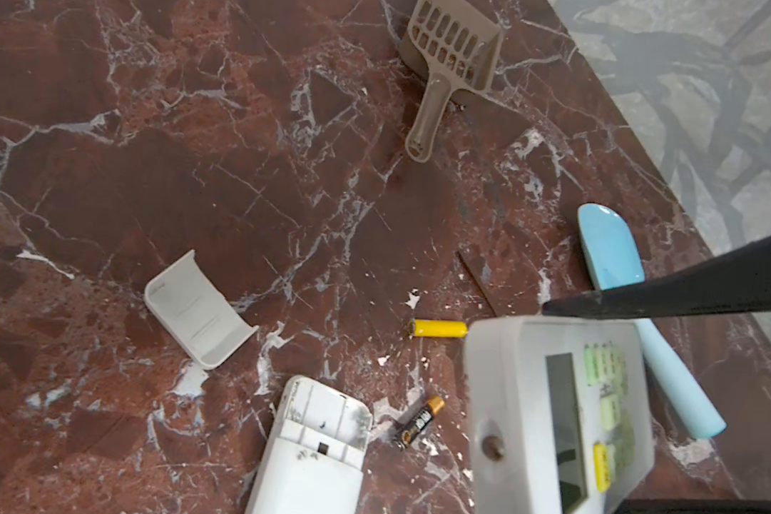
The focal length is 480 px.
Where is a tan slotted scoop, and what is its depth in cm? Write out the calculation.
Location: (448, 48)
Endpoints: (403, 60), (484, 92)
Span in the image = √((484 - 403)² + (92 - 60)²) = 87 px
Actual span ≈ 8.0 cm
Distance from the camera = focal length · actual span / span in the image = 480 · 8.0 / 87 = 44.1 cm
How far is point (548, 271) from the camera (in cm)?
40.7
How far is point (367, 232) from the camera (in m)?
0.338
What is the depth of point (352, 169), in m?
0.353
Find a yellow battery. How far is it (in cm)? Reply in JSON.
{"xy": [424, 328], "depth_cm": 32.3}
